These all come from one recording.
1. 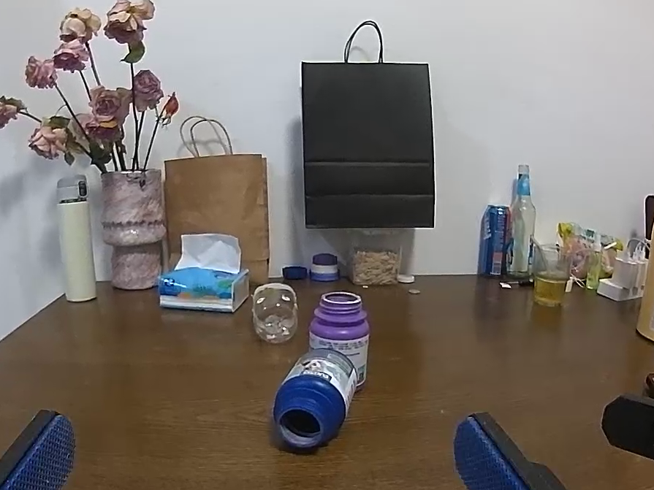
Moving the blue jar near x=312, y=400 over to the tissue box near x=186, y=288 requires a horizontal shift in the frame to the left.
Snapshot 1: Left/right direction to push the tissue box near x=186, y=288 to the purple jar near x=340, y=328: right.
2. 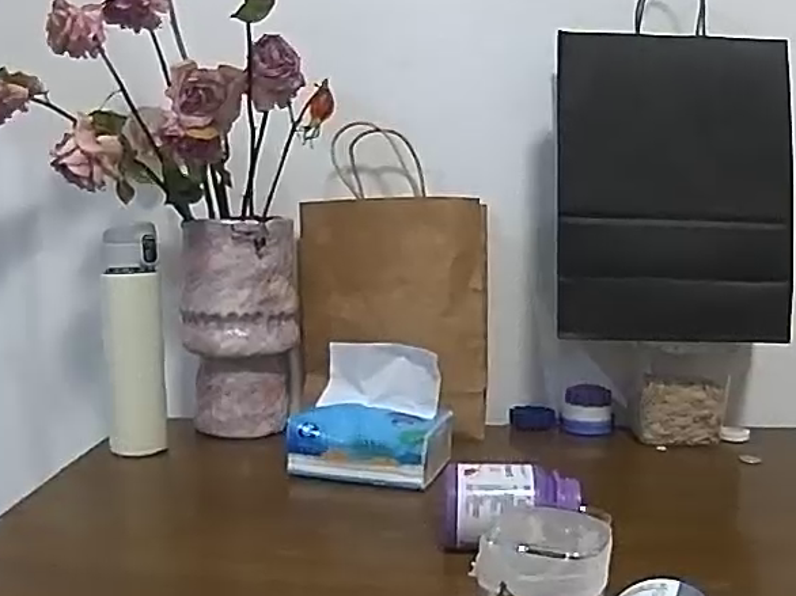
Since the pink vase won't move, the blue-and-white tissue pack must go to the left in the image to meet it.
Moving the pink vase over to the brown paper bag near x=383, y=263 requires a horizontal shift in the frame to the right.
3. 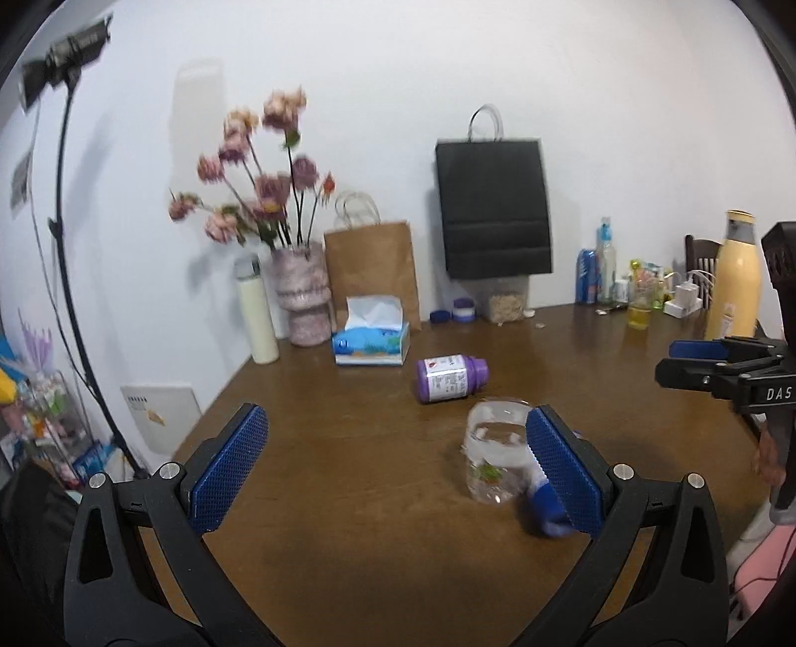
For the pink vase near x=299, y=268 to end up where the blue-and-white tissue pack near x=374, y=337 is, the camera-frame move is 17.0 cm right, 14.5 cm down and 7.3 cm back.
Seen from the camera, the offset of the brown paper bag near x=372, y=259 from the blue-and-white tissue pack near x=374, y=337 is 1.6 cm left, 17.4 cm up and 13.9 cm forward.
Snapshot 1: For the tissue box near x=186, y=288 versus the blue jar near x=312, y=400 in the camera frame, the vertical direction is up.
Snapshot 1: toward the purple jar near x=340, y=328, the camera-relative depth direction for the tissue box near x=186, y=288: closer
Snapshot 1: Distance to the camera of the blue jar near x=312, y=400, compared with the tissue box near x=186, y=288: closer.
